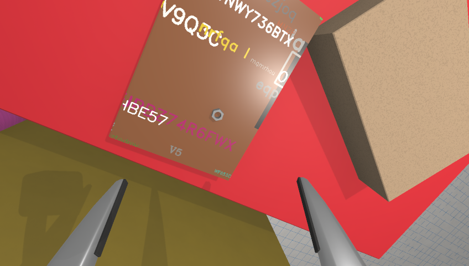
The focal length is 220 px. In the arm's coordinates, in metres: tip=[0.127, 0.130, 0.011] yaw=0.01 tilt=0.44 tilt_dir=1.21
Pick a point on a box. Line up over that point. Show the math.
Box: pixel (397, 87)
Spot straight below the gripper: (204, 133)
Offset right in the picture ≈ 0.174 m
Offset up in the picture ≈ 0.043 m
Picture right, in the arm's axes = (cos(yaw), sin(yaw)) = (cos(0.01), sin(0.01)) = (1.000, 0.010)
Picture up, in the arm's axes = (-sin(yaw), cos(yaw)) = (-0.010, 1.000)
Move = offset right × picture right + offset up × picture up = 0.174 × (1.000, 0.010) + 0.043 × (-0.010, 1.000) = (0.174, 0.045) m
New position = tip + move = (0.127, 0.130) + (0.174, 0.045) = (0.301, 0.175) m
Distance to move = √(0.174² + 0.045²) = 0.180 m
Lined up before the move (within 0.02 m)? 0.180 ≥ 0.02, so no
